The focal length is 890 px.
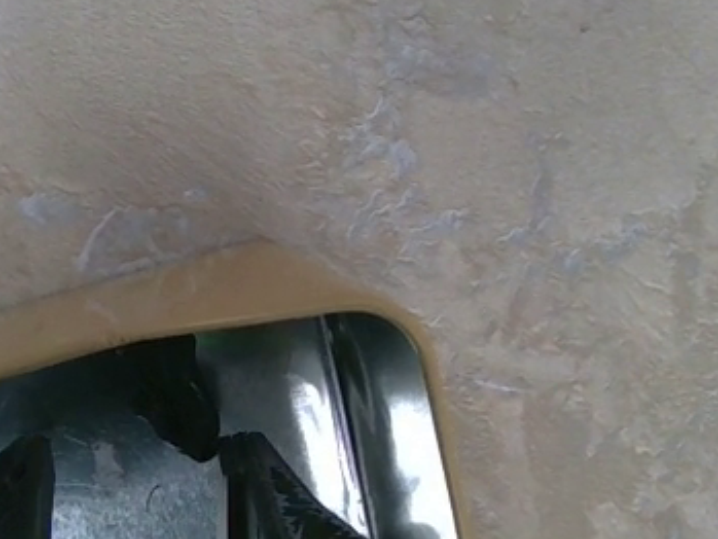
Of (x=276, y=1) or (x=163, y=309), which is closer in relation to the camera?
(x=163, y=309)

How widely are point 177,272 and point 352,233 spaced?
0.116 ft

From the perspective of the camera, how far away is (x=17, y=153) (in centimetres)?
14.4

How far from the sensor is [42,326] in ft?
0.423

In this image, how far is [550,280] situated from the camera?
18.8 centimetres

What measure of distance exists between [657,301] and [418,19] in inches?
3.09

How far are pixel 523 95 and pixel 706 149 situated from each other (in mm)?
44

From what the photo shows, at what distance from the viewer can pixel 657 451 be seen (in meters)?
0.204

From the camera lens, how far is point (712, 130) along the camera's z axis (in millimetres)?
197

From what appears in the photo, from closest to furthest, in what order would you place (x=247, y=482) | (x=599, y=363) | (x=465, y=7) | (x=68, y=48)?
(x=247, y=482), (x=68, y=48), (x=465, y=7), (x=599, y=363)

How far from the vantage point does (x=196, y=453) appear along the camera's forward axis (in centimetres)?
14.4

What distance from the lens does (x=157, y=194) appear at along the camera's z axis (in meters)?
0.154

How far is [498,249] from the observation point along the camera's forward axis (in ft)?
0.598

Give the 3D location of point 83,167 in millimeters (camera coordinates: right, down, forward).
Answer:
(-48, -18, 149)

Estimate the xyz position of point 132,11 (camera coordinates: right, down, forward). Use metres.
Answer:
(-0.039, -0.044, 0.149)

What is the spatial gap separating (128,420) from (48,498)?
0.029 meters

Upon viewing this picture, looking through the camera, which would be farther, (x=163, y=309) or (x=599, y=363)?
(x=599, y=363)

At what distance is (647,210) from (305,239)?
0.241 ft

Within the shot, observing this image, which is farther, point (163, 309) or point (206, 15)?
point (206, 15)

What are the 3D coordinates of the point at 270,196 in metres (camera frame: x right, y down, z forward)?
(-0.017, -0.013, 0.163)

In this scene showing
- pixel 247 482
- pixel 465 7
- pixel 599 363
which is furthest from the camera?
pixel 599 363

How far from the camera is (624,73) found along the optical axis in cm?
18.8
